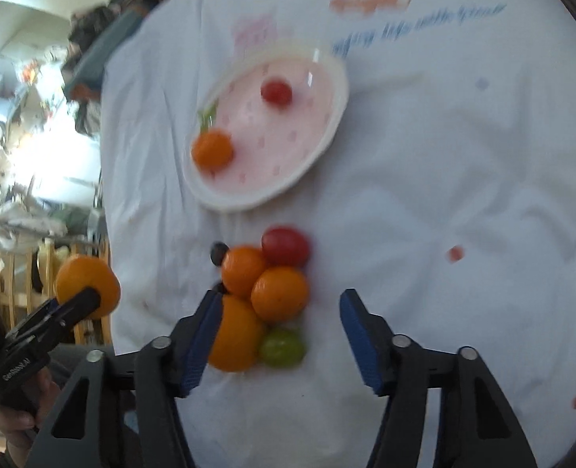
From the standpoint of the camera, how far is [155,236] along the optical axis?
0.27 meters

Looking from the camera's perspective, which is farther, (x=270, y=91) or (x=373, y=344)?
(x=270, y=91)

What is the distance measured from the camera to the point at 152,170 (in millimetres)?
301

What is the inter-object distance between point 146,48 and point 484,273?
702 mm

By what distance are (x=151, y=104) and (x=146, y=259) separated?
295mm

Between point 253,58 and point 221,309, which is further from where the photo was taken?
point 253,58

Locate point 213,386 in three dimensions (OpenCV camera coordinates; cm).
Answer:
(-7.0, 14.7, 19.4)

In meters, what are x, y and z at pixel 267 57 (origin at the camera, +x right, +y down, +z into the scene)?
(-0.022, -0.203, 0.226)

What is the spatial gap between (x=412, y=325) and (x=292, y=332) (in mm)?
87

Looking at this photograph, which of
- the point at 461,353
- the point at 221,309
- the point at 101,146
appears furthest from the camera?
the point at 101,146

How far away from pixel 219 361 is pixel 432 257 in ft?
0.55

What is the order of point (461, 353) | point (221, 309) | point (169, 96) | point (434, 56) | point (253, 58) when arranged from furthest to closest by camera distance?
point (169, 96), point (253, 58), point (434, 56), point (221, 309), point (461, 353)

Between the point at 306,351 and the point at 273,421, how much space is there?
7.3cm

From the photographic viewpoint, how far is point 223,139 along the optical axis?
0.748 ft

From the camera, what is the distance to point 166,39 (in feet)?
1.25

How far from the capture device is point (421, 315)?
0.13 meters

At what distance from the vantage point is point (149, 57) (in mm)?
376

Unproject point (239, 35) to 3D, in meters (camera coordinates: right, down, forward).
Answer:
(-0.071, -0.304, 0.277)

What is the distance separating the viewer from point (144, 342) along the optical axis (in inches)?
9.69

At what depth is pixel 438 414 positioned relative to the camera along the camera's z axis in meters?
0.10

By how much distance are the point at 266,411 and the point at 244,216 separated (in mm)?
177

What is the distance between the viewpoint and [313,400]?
148 millimetres

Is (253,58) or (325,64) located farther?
(253,58)
